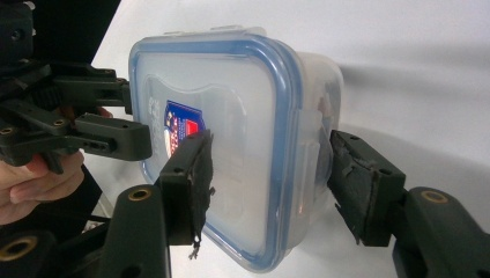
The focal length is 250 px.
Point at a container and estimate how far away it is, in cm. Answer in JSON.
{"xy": [222, 80], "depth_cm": 8.7}
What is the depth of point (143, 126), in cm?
13.9
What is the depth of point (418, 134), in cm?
11.3
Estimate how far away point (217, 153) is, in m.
0.10
